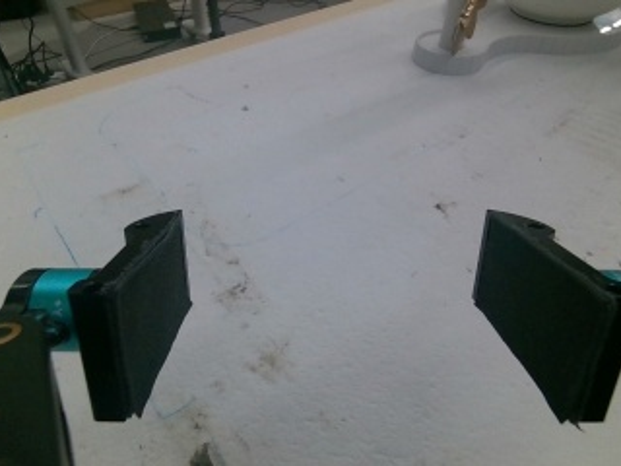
Measured from the camera, the surface at (569, 146) is 0.28 m away.
The camera is separated from the surface at (507, 28) by 0.38 m.
Of the surface at (614, 346) and the surface at (402, 169), the one in front from the camera's view is the surface at (614, 346).
The surface at (342, 377) lies at roughly 0.16 m from the camera.
When the surface at (262, 63) and the surface at (548, 420) are compared by camera distance, the farther is the surface at (262, 63).
The actual distance between the surface at (569, 146) and the surface at (262, 63) is close to 0.24 m.
The surface at (614, 346) lies at a distance from the surface at (402, 169) of about 0.19 m.
